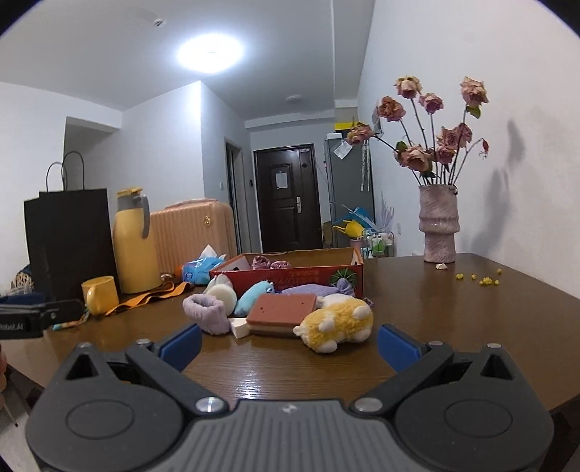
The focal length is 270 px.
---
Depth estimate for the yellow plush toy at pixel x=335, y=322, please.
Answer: Maybe 331 mm.
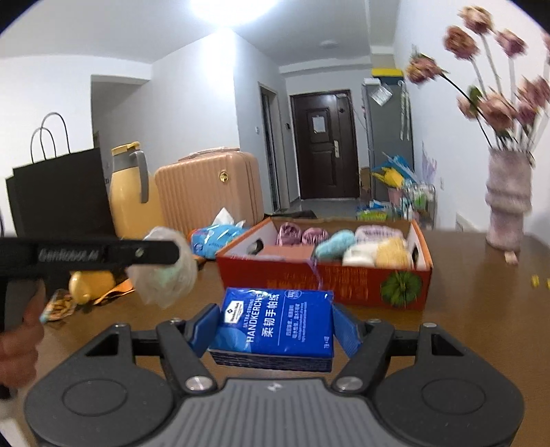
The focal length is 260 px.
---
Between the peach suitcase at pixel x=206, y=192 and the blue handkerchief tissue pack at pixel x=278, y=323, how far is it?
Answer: ~578 mm
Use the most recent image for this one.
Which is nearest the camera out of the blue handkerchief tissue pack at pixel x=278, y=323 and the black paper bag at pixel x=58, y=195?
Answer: That's the blue handkerchief tissue pack.
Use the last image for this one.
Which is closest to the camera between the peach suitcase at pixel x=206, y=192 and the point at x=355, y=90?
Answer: Closer: the peach suitcase at pixel x=206, y=192
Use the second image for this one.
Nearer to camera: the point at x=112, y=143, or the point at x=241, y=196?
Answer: The closer one is the point at x=241, y=196.
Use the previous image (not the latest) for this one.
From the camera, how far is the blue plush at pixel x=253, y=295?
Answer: Maybe 472 mm.
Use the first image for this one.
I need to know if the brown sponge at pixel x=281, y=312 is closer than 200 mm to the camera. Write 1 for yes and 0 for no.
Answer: 0
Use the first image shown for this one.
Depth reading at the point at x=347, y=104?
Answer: 3427 mm or so.
